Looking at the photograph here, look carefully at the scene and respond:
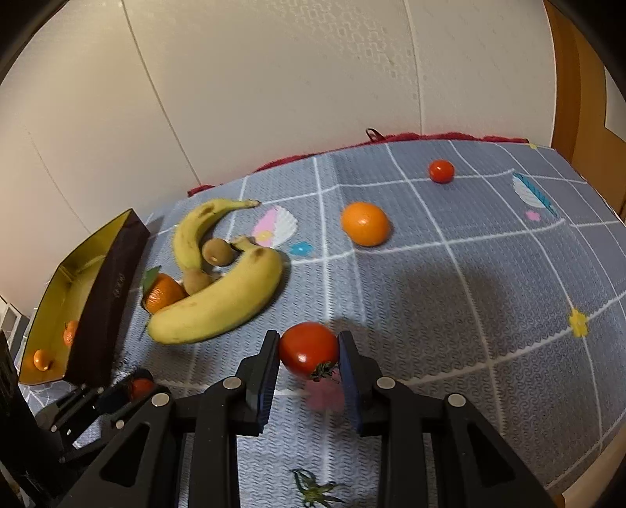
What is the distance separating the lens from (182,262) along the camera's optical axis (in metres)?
0.212

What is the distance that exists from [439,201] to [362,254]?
0.110m

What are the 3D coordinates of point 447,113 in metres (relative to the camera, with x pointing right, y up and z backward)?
(0.227, 0.261, -0.279)

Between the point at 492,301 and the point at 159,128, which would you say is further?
the point at 159,128

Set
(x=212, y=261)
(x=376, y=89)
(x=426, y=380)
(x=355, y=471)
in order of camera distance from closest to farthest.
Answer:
(x=355, y=471), (x=426, y=380), (x=212, y=261), (x=376, y=89)

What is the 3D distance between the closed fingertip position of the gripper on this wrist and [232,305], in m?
0.063

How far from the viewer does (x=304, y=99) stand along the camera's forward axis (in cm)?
28.2

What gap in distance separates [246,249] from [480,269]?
0.202 m

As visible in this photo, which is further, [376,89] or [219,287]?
[376,89]

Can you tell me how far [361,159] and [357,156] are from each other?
1.1cm

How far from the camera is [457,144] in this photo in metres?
0.273

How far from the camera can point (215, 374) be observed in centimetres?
15.1

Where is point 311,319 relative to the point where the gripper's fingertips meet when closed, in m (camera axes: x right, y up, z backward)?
(0.002, 0.004, -0.036)

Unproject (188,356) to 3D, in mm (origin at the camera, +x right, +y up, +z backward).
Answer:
(-95, -67, -166)

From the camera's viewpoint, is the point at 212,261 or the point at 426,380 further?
the point at 212,261

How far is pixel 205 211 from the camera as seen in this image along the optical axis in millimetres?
261

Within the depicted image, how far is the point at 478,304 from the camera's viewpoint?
0.137m

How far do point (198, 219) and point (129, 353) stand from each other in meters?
0.167

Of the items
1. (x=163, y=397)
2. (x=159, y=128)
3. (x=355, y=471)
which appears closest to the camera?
(x=163, y=397)

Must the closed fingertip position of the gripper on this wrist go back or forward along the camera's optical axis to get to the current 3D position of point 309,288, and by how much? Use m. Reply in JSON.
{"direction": "forward", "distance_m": 0.053}

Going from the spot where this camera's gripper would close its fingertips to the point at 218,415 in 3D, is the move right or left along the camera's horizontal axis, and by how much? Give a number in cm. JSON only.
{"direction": "left", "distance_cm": 2.8}

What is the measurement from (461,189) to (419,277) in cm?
13.9

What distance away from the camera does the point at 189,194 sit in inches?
15.25

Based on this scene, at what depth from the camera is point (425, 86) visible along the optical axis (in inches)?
9.85

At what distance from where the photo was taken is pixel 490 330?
0.123m

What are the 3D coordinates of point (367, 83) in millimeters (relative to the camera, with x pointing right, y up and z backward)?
(86, 273, -259)

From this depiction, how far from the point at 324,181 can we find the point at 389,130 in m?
0.164
